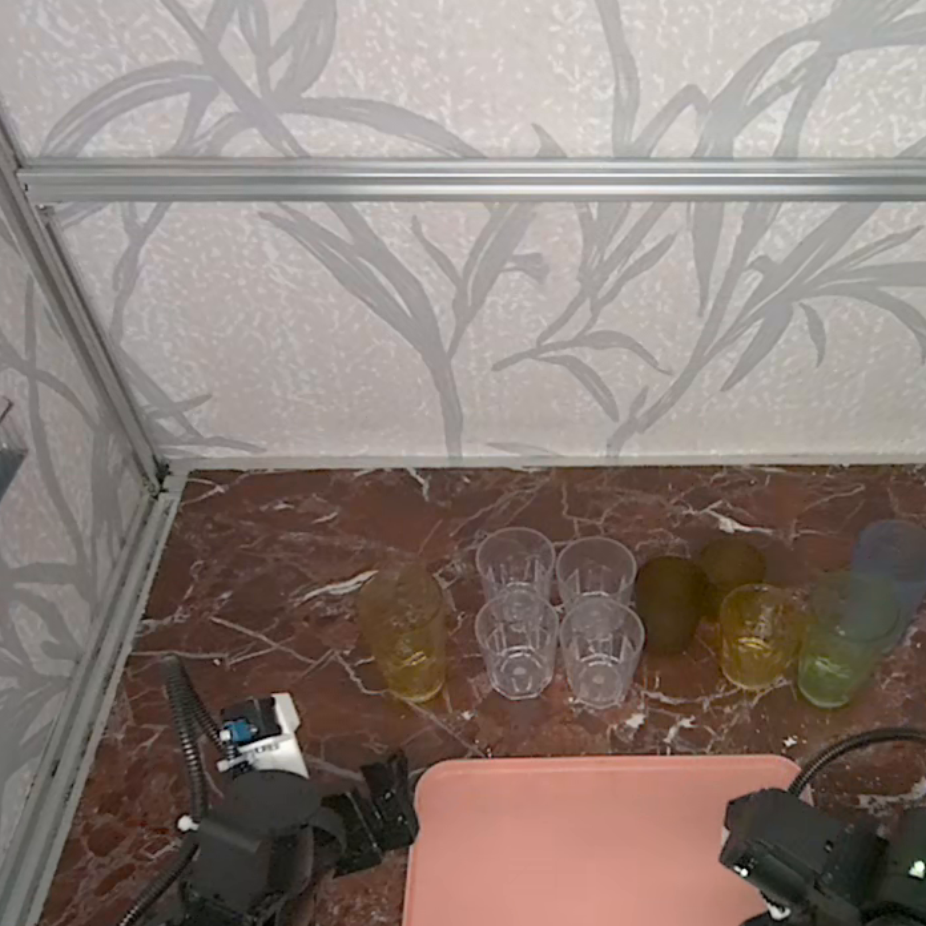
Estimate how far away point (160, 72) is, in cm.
90.7
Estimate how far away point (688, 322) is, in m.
1.136
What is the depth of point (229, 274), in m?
1.075
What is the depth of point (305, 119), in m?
0.940
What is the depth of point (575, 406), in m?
1.224
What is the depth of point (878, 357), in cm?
117.6
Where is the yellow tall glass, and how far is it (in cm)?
(398, 604), 108.6 cm
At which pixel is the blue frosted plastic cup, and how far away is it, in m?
(889, 560), 1.004 m
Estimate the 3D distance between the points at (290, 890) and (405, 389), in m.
0.726
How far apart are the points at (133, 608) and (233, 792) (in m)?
0.616
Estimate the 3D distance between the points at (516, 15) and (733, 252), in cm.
33.0
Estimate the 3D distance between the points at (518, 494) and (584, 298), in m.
0.253
